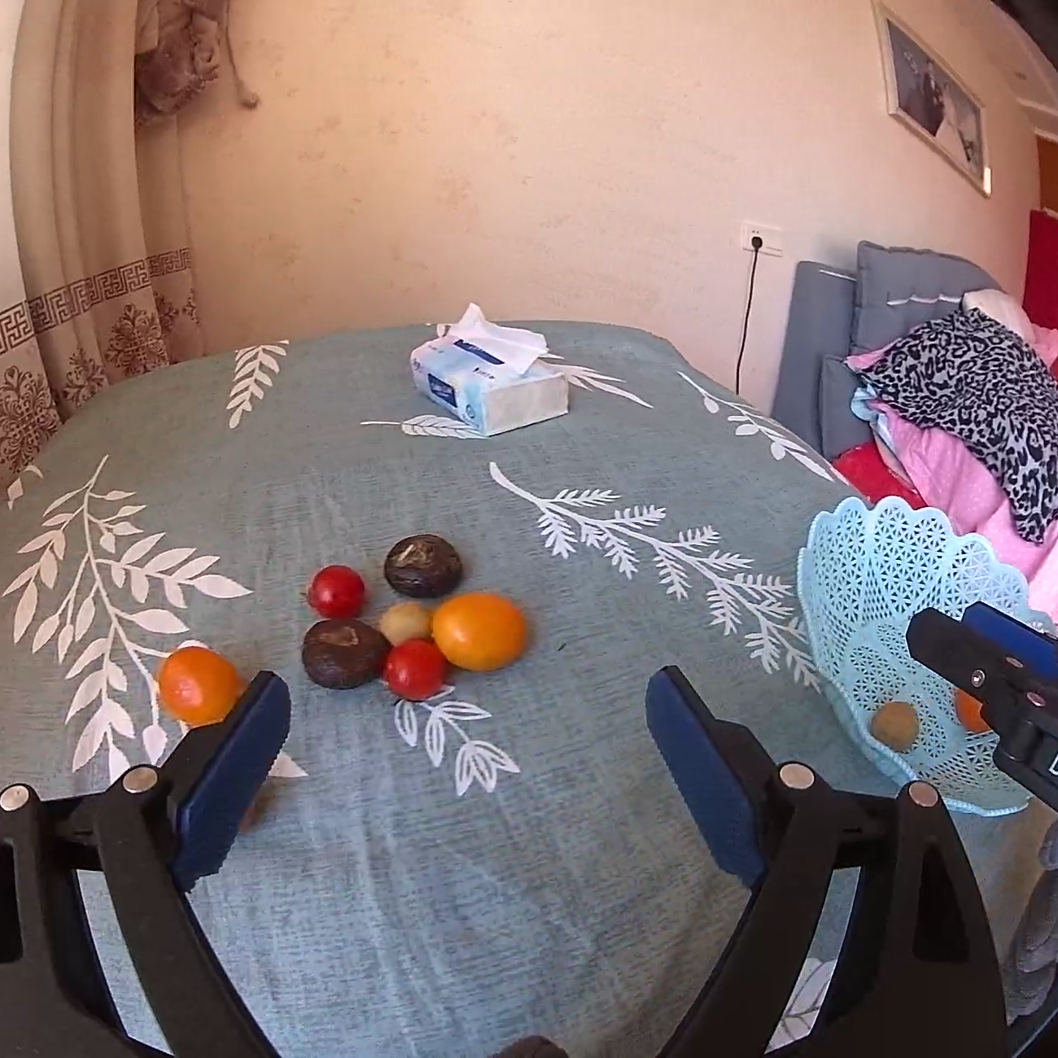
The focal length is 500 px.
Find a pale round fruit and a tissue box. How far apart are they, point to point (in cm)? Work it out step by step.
Pale round fruit: pixel (407, 622), depth ≈ 23.0 cm
Tissue box: pixel (497, 398), depth ≈ 38.6 cm
Offset in the image plane ≈ 15.9 cm
Depth offset = 38.6 - 23.0 = 15.6 cm
Total distance = sqrt(offset in the image plane^2 + depth offset^2) = sqrt(15.9^2 + 15.6^2) = 22.3 cm
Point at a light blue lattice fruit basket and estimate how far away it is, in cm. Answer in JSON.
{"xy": [868, 567], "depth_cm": 24.3}
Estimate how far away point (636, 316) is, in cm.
120.5
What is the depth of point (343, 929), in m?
0.135
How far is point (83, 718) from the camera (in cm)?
19.2
